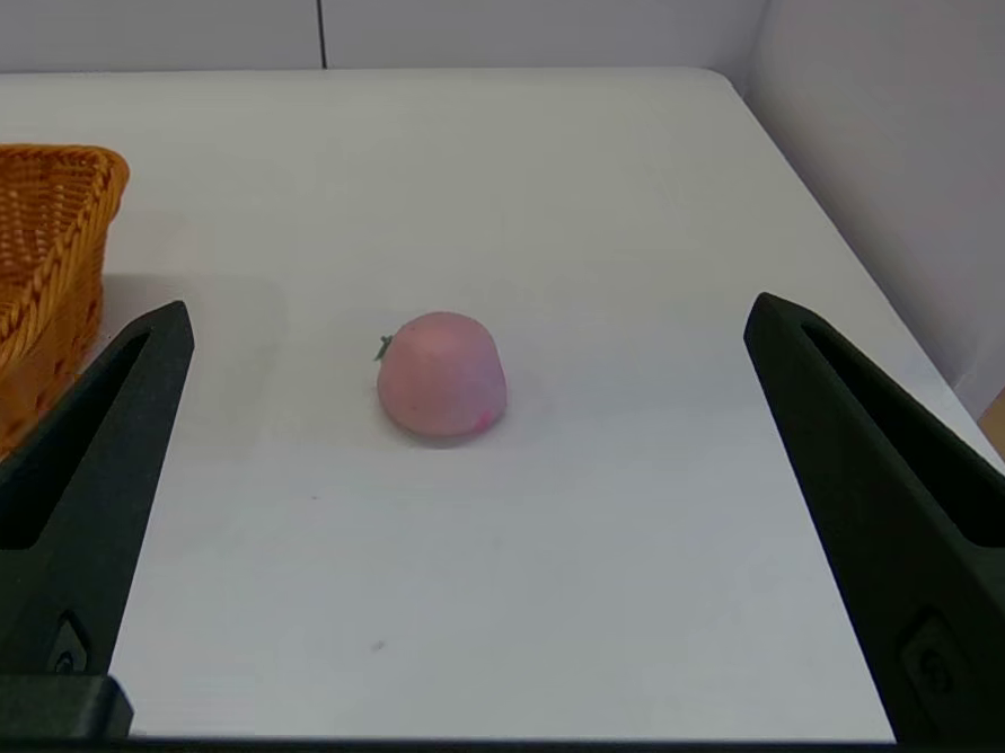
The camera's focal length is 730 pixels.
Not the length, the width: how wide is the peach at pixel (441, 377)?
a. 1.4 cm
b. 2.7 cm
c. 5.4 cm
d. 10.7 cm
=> c. 5.4 cm
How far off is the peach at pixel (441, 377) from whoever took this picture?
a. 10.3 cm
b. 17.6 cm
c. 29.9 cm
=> c. 29.9 cm
